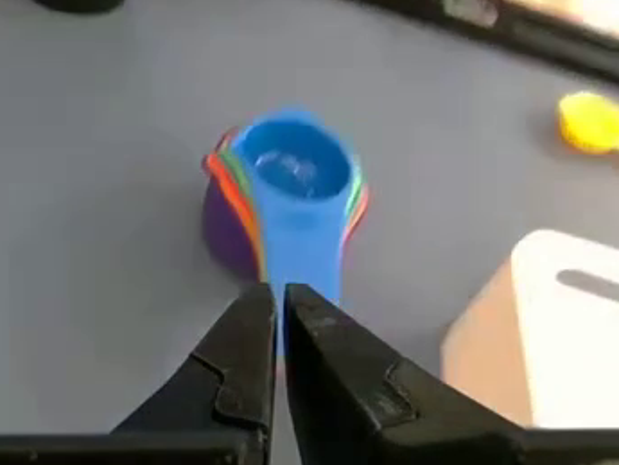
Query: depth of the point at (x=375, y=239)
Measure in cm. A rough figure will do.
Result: 38 cm
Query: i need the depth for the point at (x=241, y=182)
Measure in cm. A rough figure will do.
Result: 28 cm
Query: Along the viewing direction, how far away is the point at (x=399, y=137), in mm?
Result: 455 mm
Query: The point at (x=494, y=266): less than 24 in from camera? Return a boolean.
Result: True
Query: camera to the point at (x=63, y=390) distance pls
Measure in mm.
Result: 256 mm
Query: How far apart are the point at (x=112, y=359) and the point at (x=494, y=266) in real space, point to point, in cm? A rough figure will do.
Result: 25 cm
